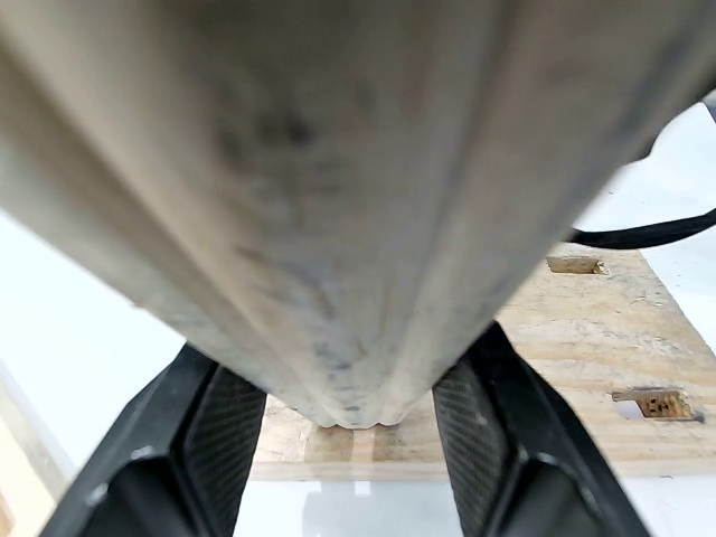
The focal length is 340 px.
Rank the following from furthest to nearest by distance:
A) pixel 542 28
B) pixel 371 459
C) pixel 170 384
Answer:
pixel 371 459
pixel 170 384
pixel 542 28

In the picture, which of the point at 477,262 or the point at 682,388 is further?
the point at 682,388

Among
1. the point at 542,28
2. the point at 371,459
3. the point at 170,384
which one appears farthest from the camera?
the point at 371,459

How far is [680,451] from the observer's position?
0.12 meters

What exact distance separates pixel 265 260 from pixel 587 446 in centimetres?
5.9

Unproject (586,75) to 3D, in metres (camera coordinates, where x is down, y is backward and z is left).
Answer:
(-0.019, -0.031, -0.021)

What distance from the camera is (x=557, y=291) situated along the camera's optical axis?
0.493ft

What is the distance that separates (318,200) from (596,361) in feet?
0.45

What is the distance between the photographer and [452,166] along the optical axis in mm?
35

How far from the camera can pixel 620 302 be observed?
0.15 m

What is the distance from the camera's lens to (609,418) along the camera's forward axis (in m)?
0.12

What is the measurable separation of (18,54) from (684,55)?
57mm

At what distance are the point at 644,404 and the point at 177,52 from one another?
6.44 inches

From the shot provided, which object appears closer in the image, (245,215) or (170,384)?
(245,215)

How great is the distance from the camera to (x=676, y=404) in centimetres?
12.3

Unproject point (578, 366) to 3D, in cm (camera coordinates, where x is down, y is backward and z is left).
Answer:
(3.0, -12.8, -8.3)

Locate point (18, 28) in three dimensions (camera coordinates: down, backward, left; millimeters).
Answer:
(-20, -25, 26)

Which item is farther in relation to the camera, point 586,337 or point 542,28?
point 586,337

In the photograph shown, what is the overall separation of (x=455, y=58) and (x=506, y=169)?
0.01m

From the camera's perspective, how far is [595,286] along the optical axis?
152 millimetres

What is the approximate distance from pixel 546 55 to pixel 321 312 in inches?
1.54

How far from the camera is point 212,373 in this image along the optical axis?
61 mm

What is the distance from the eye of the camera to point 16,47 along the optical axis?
1.00 inches
